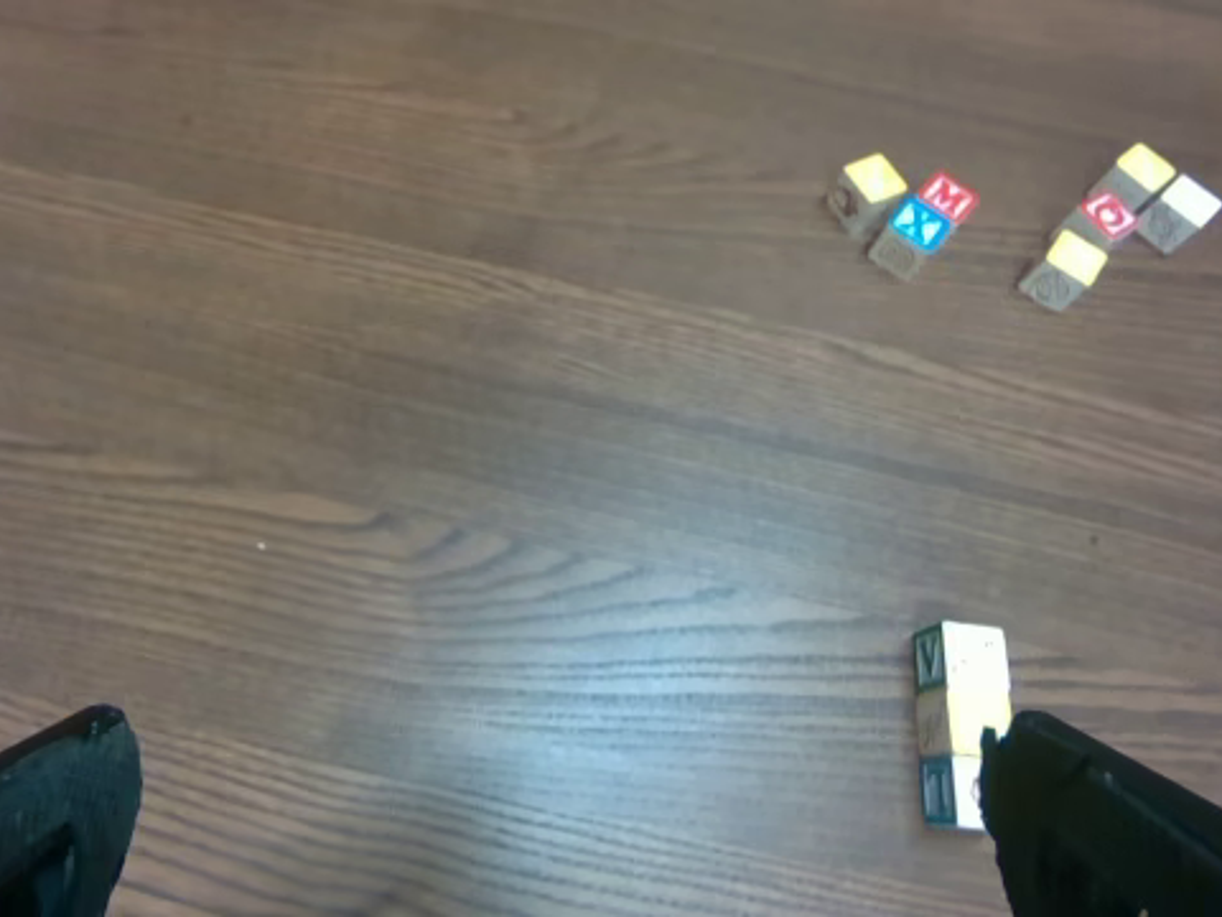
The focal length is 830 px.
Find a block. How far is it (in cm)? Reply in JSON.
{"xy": [871, 187], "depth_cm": 49.4}
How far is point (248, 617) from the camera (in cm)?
39.2
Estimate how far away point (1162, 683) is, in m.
0.42
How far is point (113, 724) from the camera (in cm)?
9.0
